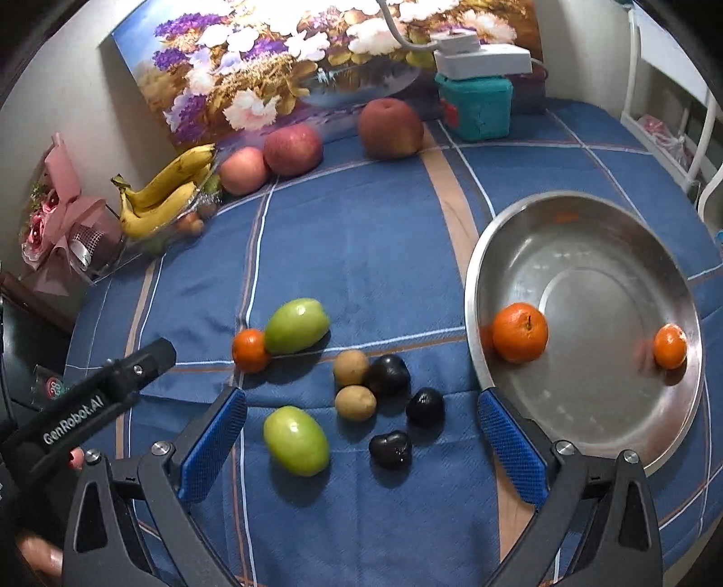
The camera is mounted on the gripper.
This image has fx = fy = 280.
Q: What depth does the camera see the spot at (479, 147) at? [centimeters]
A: 26.6 centimeters
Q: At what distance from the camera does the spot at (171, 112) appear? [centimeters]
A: 26.8 centimeters
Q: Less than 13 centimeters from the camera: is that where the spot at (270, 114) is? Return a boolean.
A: false
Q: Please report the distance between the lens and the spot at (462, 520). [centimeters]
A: 13.3 centimeters
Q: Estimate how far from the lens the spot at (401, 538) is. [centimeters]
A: 13.7 centimeters
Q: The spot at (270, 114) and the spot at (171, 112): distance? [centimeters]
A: 17.1 centimeters
